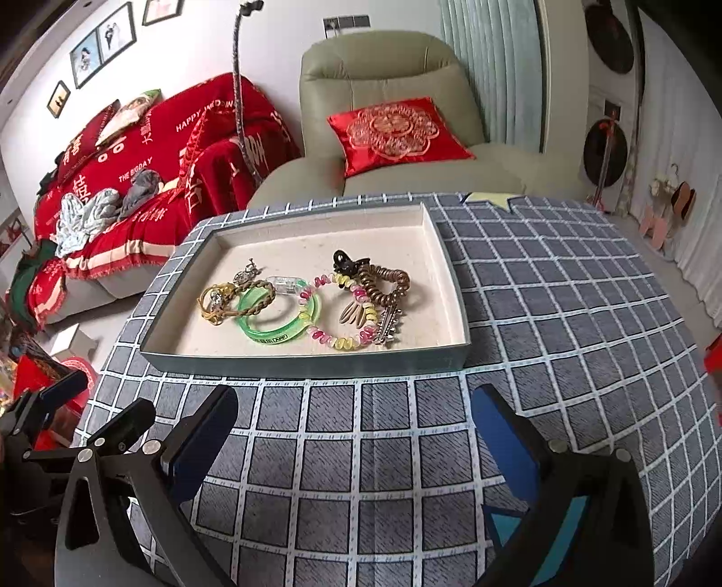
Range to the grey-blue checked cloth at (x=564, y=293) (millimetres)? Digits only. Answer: 229
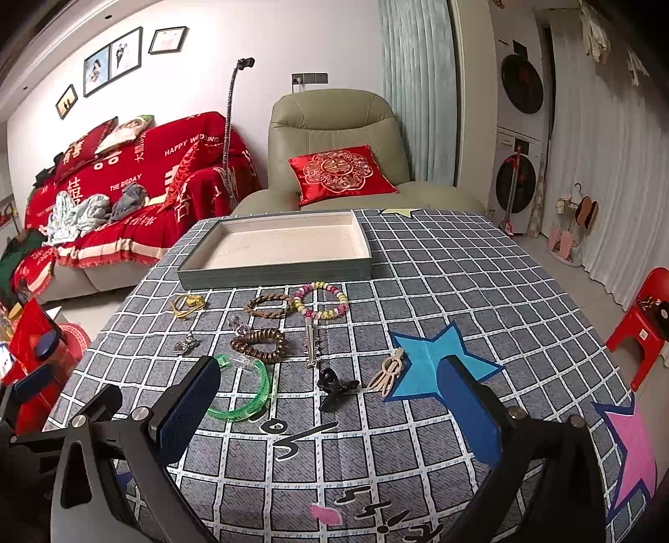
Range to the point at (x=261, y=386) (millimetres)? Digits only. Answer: 212
